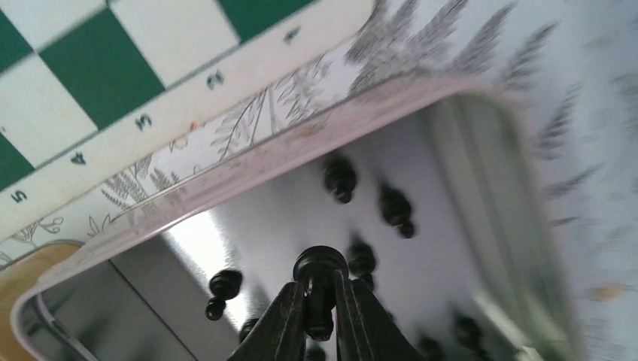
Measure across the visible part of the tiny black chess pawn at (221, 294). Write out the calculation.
Actual size: about 2.5 cm
Opposite edges: (215, 319), (229, 269)
Size in the image = sqrt((229 - 215)^2 + (319 - 269)^2) = 52 px
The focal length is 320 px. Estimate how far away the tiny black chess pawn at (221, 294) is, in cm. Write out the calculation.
Depth = focal length * actual size / size in the image = 320 * 2.5 / 52 = 15.4 cm
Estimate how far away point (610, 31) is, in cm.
13.2
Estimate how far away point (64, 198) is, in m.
0.152
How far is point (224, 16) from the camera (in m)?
0.126
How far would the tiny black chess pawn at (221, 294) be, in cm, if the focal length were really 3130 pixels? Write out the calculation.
Depth = focal length * actual size / size in the image = 3130 * 2.5 / 52 = 150.5 cm
